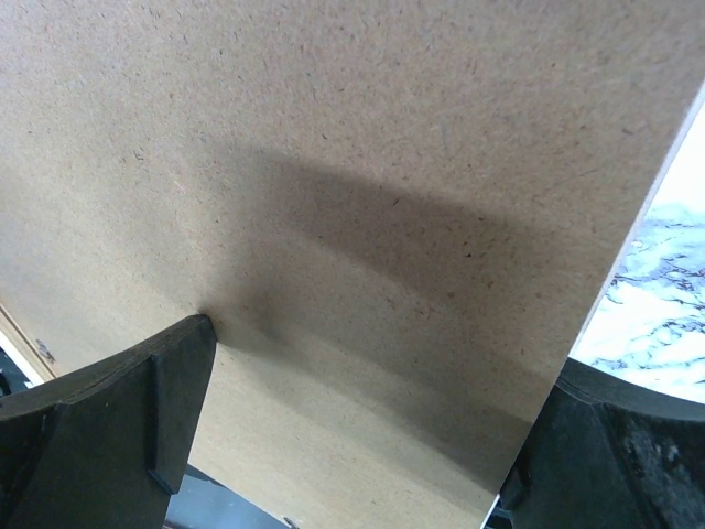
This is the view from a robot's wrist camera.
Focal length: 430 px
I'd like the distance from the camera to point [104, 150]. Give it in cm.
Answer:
approx. 12 cm
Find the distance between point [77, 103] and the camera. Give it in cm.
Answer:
approx. 11 cm
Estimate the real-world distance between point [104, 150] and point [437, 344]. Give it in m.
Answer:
approx. 0.10 m
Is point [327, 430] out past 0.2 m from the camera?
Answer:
no
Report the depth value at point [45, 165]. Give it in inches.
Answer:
approx. 5 in
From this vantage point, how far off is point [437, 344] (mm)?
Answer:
approx. 95 mm
